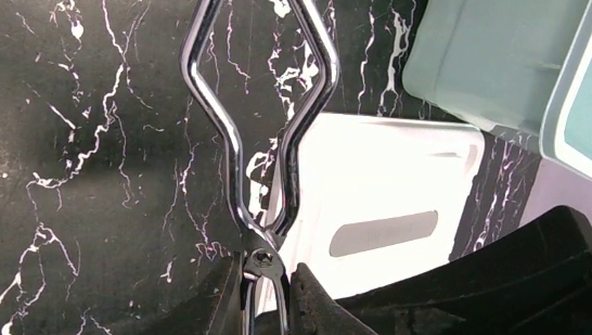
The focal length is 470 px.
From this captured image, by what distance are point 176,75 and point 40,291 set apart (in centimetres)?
14.8

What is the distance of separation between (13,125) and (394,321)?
0.200 meters

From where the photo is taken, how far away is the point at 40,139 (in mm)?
235

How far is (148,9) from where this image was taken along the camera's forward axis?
0.838 feet

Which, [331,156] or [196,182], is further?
[331,156]

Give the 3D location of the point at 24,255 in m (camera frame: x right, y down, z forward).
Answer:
(-0.149, 0.048, 0.245)

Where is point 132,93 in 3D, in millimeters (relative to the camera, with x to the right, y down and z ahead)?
(-92, -41, 263)

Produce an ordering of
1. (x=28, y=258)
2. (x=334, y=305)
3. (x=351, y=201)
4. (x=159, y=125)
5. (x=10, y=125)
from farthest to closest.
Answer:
(x=351, y=201), (x=159, y=125), (x=28, y=258), (x=10, y=125), (x=334, y=305)

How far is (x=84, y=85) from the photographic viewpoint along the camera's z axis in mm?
243

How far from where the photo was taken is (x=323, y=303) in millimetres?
99

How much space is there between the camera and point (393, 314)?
6.49 inches

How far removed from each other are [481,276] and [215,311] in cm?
10.6

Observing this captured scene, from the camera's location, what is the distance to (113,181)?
269mm

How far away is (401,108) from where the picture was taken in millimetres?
438

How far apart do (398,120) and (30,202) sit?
30.1 centimetres

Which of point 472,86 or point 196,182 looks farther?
point 472,86

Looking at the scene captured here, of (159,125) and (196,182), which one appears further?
(196,182)

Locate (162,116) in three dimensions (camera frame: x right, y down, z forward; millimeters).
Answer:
(-80, -30, 279)

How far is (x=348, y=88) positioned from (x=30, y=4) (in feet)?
0.762

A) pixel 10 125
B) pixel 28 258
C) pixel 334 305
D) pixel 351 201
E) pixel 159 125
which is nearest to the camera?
pixel 334 305

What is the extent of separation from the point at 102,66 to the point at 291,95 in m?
0.137

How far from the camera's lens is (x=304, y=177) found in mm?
358

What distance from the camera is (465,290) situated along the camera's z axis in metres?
0.161
